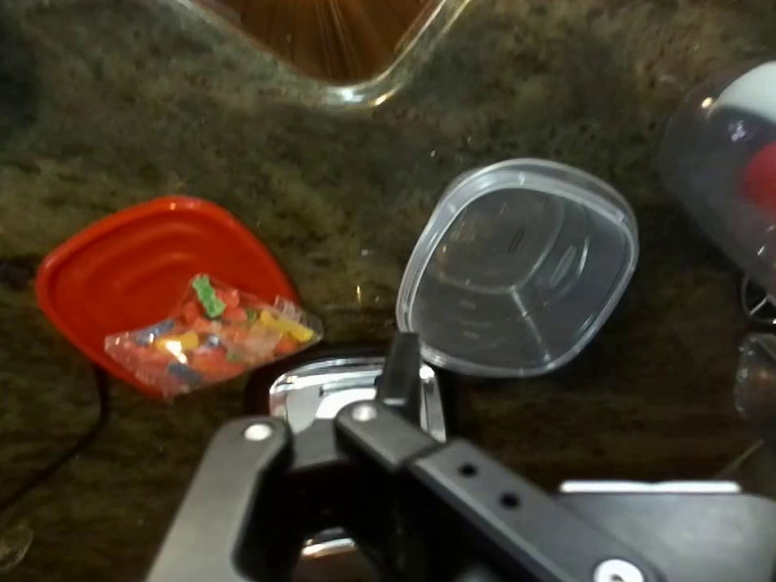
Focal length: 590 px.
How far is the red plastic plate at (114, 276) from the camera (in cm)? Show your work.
Actual size: about 15.4 cm
Edges: (74, 344), (244, 227)
Size in pixels = sqrt((244 - 74)^2 + (344 - 227)^2) = 206 px
Distance = focal length * actual size / size in pixels = 590 * 15.4 / 206 = 44.1 cm
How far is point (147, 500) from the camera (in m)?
0.56
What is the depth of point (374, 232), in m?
0.46
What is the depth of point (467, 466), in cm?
9.2
